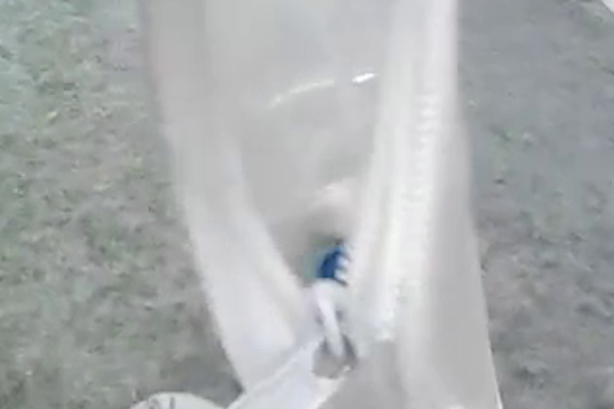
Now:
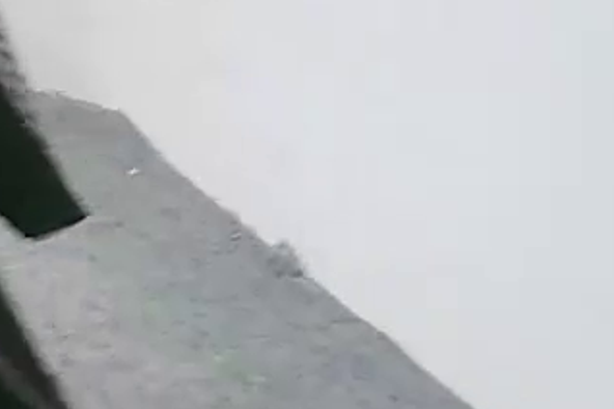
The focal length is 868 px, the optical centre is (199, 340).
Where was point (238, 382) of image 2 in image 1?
[498, 138]
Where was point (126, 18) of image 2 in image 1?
out of view
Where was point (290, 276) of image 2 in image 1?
out of view
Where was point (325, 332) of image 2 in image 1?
out of view
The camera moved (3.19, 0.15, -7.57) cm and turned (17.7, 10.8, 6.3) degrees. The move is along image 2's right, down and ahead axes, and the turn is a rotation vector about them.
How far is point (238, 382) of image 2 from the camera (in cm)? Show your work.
In image 1: (498, 138)
Lens distortion: small
Without the rotation = (498, 138) rotated by (-17.7, -10.8, -6.3) degrees = (310, 392)
Parallax in x = 310 - 238 = 72 px
Pixels from centre = 310 - 199 = 111 px
Depth = (focal length * move right - pixels from centre * move ahead) / parallax = (868 * 3.19 - 111 * (-7.57)) / 72 = (2768.92 - (-840.27)) / 72 = 3609.19 / 72 = 50.1 cm
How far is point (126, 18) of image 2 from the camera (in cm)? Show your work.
In image 1: out of view, so can't triangulate
Depth by eye ~ 81.8 cm
